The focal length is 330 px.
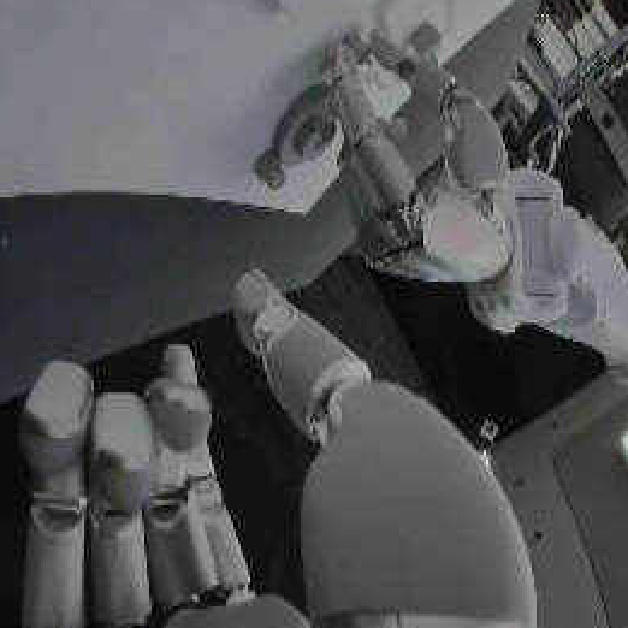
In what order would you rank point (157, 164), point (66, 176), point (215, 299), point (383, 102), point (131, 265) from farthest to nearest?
point (215, 299), point (383, 102), point (131, 265), point (157, 164), point (66, 176)

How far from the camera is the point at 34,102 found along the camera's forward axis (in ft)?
0.299

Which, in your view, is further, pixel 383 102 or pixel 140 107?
pixel 383 102

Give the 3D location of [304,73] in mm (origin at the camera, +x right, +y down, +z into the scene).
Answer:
(-2, -135, 210)

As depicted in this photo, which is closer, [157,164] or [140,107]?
[140,107]

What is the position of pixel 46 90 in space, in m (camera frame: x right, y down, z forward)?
(-0.099, -0.080, 0.093)

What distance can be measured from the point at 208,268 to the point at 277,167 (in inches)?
5.85

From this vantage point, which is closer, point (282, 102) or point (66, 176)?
point (66, 176)

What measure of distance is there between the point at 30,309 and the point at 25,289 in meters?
0.019

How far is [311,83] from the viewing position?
0.223 metres

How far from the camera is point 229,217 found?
0.319 m

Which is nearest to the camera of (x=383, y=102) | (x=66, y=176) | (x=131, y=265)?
(x=66, y=176)

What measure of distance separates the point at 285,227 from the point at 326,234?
18.9cm

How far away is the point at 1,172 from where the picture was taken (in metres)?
0.095

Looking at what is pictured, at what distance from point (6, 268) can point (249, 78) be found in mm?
169

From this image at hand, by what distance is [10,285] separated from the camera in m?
0.142

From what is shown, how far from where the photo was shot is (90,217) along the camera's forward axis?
17.1 centimetres

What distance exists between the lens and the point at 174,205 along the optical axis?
236 millimetres

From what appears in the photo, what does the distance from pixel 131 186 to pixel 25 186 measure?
0.070 m

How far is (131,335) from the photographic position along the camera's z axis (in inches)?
12.66

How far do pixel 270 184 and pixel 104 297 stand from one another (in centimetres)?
15.8

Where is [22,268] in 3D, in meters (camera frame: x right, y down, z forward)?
(-0.170, -0.034, 0.144)

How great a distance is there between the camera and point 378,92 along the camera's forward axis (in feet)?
0.946
